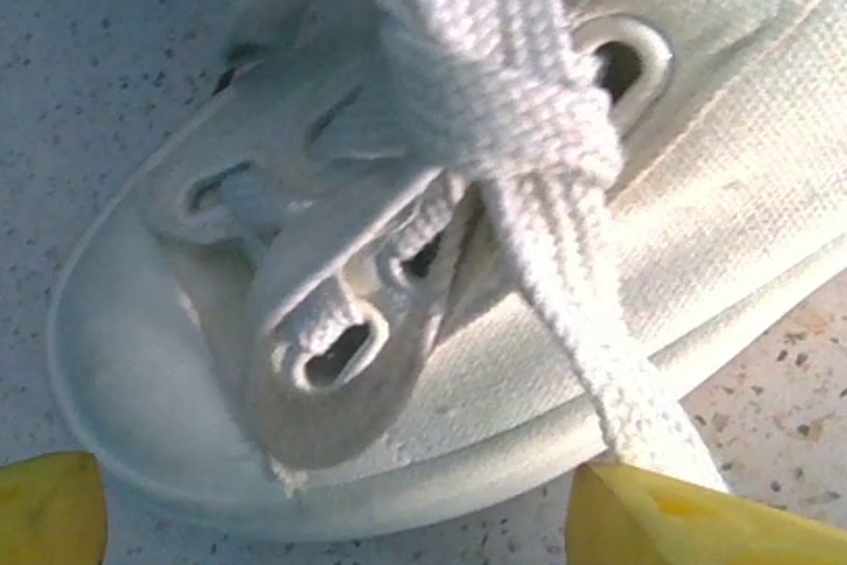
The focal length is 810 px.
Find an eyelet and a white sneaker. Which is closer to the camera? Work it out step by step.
Eyelet: pixel (636, 55), depth ≈ 9.4 cm
White sneaker: pixel (339, 325), depth ≈ 13.4 cm
Compare the depths: 9.4 < 13.4
Closer to the camera: eyelet
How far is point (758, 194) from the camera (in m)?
0.108
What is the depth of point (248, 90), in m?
0.158
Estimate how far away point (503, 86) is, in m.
0.085
